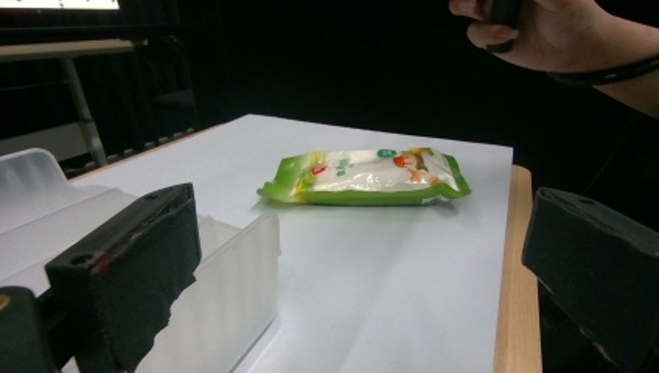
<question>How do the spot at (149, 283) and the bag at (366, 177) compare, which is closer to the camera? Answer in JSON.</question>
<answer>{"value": "spot at (149, 283)"}</answer>
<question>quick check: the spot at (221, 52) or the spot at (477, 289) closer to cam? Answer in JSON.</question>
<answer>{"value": "spot at (477, 289)"}</answer>
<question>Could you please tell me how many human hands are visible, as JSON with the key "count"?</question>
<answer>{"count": 1}</answer>
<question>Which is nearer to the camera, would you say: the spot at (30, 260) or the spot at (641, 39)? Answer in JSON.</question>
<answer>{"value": "spot at (30, 260)"}</answer>
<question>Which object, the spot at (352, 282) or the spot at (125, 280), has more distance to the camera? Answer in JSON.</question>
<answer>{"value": "spot at (352, 282)"}</answer>
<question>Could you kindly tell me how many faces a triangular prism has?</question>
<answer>A triangular prism has five faces.</answer>
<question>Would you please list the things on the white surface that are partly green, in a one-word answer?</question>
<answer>Package</answer>
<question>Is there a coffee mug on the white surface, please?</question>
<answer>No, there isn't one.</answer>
